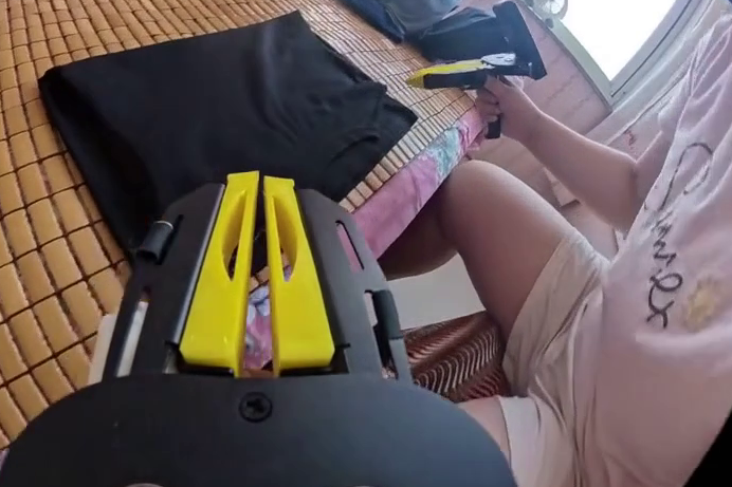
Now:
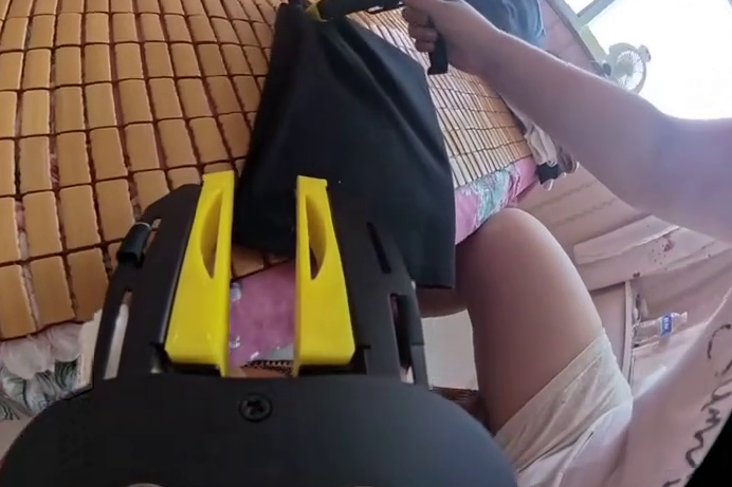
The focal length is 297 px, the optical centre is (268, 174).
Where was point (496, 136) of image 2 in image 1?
[438, 101]
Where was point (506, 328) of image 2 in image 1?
[488, 253]
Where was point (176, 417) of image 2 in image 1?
on the gripper
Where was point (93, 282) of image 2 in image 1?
hidden
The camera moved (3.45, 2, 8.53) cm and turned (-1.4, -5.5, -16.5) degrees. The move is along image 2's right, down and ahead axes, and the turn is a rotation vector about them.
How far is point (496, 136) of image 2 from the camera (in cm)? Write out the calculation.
Same point in image 1: (438, 101)
Lens distortion: too large to triangulate
Depth by eye ≈ 50.6 cm
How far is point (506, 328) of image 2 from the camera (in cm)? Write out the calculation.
Same point in image 1: (488, 253)
Lens distortion: too large to triangulate
Depth by eye ≈ 29.1 cm
